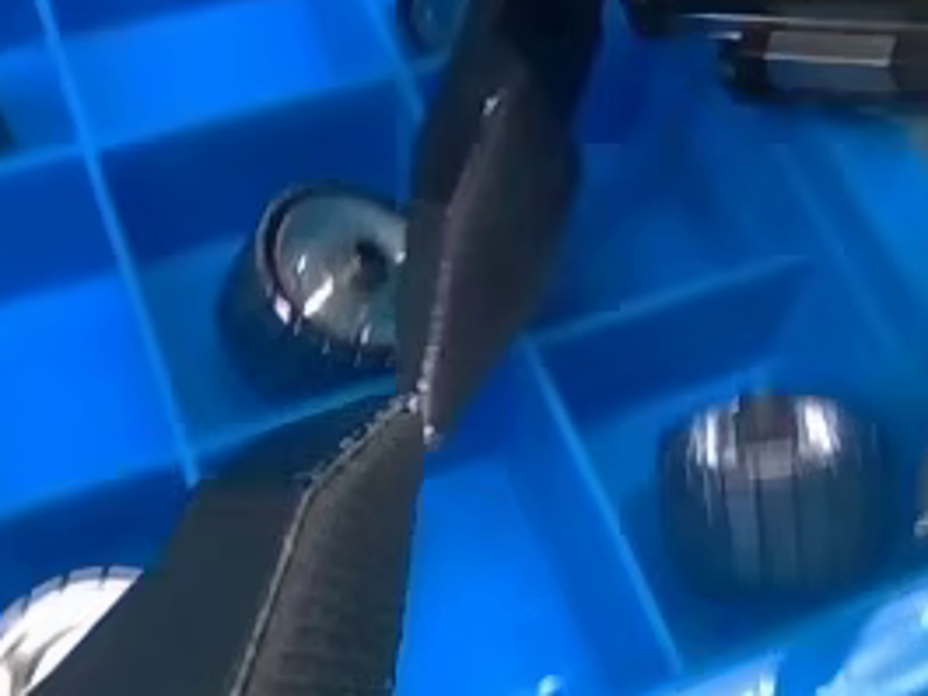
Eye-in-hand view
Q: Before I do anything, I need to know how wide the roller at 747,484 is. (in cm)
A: The real width of the roller at 747,484 is roughly 3.3 cm.
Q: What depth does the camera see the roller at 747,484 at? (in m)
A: The distance from the camera to the roller at 747,484 is 0.203 m.
